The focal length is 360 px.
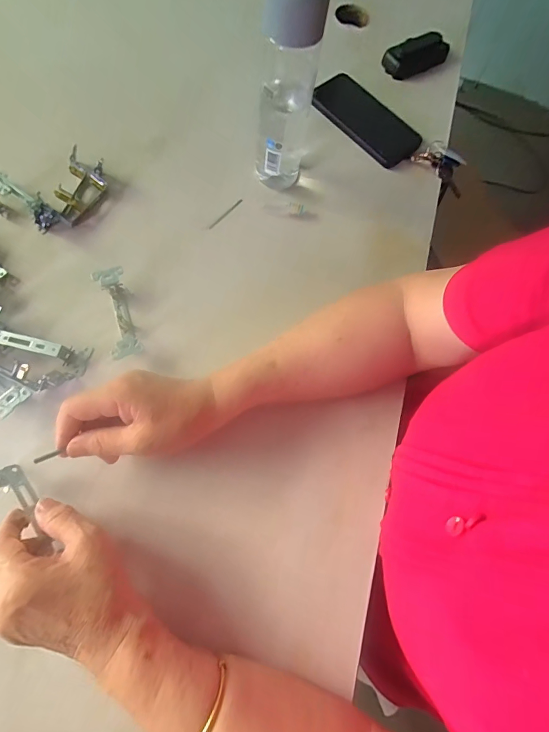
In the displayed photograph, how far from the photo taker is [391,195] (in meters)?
0.501

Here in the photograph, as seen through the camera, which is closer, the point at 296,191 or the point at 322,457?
the point at 322,457

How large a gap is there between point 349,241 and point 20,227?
0.405 metres

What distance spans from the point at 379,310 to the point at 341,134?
1.033ft

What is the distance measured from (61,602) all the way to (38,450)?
0.502 feet

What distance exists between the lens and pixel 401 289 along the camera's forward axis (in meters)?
0.369

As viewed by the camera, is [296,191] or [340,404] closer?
[340,404]

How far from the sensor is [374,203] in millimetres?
491

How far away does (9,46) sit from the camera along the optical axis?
1.496 ft

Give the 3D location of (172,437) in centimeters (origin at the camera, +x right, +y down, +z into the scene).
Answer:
(-8.7, 6.1, 30.8)

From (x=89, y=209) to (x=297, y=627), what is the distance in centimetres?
50.9

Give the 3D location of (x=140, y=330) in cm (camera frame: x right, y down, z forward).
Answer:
(-14.8, -3.9, 40.2)

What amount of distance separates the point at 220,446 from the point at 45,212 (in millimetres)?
333

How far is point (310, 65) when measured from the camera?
0.366m

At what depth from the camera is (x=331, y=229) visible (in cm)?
47.9

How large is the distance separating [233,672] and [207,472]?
15.8 centimetres

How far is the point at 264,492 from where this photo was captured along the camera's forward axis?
35.8 centimetres

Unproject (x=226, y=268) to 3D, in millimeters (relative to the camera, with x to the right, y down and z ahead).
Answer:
(-61, -122, 454)

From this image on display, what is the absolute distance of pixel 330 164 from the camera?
50.7 cm

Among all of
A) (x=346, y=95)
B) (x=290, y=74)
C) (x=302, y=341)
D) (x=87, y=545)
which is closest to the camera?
(x=87, y=545)

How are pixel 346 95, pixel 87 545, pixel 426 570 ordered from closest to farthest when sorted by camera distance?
pixel 426 570 → pixel 87 545 → pixel 346 95

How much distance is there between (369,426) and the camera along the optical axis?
38.9cm
